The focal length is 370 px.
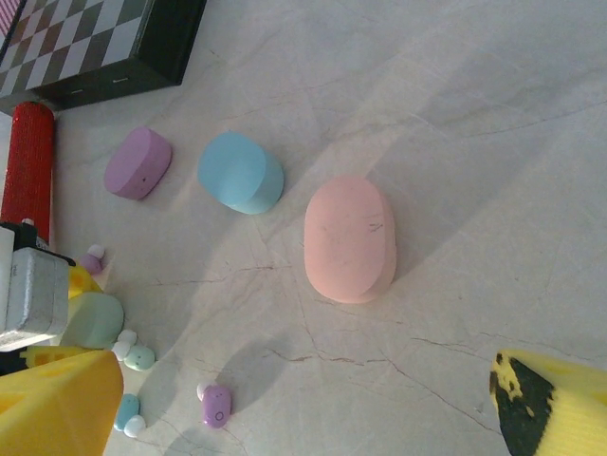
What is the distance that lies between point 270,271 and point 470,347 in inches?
4.35

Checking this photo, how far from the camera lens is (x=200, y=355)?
22.7 cm

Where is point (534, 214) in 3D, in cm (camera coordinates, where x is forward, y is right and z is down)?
(15.3, 9.8, -0.6)

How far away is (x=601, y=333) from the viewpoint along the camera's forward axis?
0.433ft

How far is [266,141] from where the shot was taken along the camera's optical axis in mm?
247

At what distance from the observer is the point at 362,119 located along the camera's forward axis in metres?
0.211

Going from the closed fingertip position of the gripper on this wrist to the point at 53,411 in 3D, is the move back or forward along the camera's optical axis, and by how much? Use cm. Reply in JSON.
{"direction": "back", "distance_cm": 2.3}

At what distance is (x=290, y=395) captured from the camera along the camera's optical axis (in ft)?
0.618

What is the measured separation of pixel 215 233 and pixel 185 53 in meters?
0.176

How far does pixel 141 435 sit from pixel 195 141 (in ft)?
0.678

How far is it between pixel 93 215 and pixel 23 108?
184 mm

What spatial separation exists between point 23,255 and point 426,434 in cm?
20.1

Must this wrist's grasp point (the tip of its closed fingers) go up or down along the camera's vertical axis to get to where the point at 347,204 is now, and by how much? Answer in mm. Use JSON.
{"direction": "up", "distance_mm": 46}

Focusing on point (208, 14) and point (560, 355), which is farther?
point (208, 14)

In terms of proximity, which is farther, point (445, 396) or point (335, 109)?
point (335, 109)

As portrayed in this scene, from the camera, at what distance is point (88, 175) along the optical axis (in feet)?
1.196

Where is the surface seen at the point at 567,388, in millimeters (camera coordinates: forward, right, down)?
(69, 50, 29)

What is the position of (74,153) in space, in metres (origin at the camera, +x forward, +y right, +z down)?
(0.393, -0.239, -0.081)

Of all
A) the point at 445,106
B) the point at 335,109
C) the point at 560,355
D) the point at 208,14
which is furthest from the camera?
the point at 208,14

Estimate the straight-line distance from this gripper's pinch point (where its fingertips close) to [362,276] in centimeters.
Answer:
7.5

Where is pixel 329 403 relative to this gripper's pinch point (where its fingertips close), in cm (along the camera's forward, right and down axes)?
(8.4, 1.3, 4.8)

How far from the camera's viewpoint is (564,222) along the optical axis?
0.482ft

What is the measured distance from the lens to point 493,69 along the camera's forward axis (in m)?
0.178

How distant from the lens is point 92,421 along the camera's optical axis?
0.268ft

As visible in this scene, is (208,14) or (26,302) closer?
(26,302)

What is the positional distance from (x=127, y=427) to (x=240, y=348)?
3.69 inches

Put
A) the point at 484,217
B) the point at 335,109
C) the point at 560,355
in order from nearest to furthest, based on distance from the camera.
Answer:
the point at 560,355
the point at 484,217
the point at 335,109
